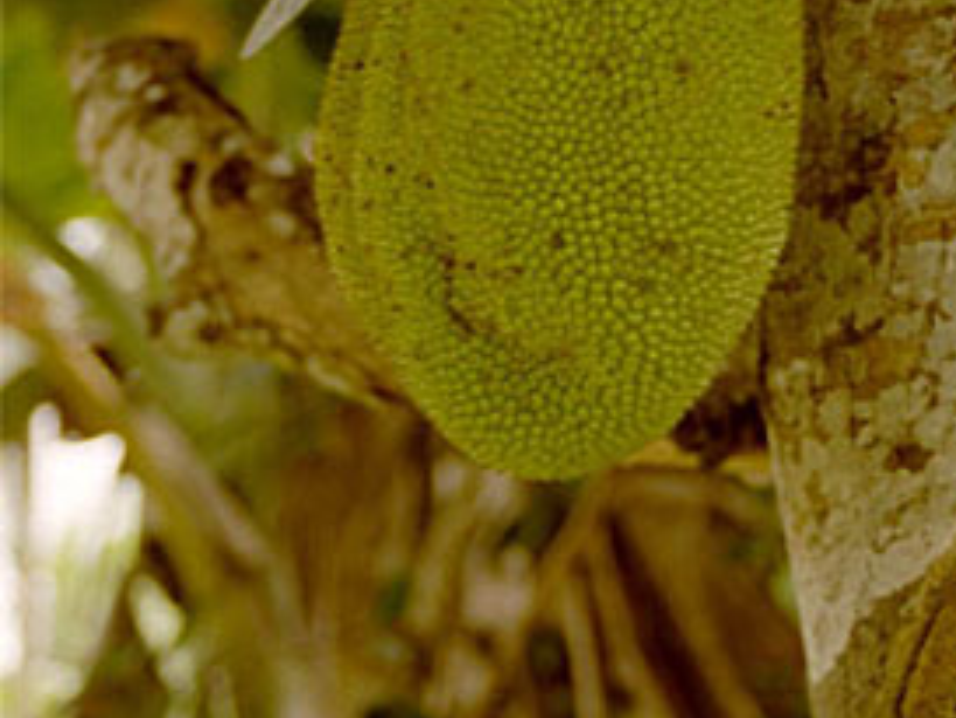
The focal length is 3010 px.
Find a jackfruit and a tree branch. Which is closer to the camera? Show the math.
Jackfruit: at (569, 92), depth: about 134.4 cm
Tree branch: at (218, 215), depth: about 173.7 cm
Compare the depths: 134.4 < 173.7
Closer to the camera: jackfruit
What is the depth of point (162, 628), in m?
2.60
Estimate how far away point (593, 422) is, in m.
1.39
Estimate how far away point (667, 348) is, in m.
1.37
